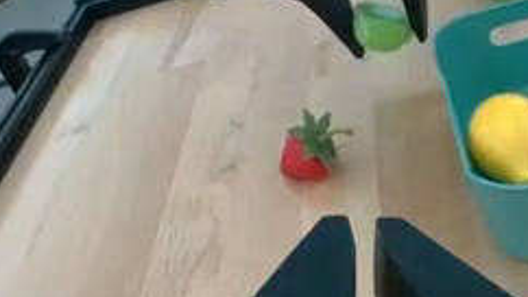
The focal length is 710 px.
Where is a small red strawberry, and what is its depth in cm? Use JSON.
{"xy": [308, 153], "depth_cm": 41.4}
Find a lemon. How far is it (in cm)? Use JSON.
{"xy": [511, 127], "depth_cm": 34.8}
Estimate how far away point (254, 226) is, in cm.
41.3
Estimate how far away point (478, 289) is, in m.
0.080
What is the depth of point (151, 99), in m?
0.577
